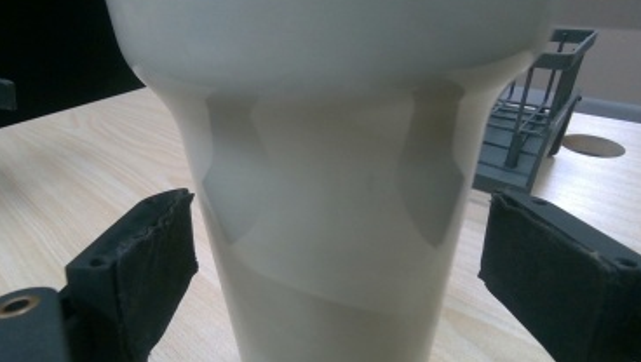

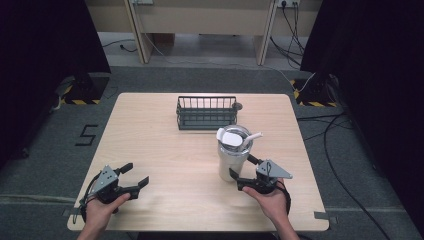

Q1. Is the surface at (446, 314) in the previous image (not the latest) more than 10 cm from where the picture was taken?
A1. Yes.

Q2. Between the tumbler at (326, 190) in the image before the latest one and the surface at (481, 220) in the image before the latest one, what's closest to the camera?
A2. tumbler at (326, 190) in the image before the latest one

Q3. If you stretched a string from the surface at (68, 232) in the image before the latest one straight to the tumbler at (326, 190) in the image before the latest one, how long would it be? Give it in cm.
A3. 26.5

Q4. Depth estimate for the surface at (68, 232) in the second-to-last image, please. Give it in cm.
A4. 26.4

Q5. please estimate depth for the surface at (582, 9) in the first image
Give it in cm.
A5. 126.7

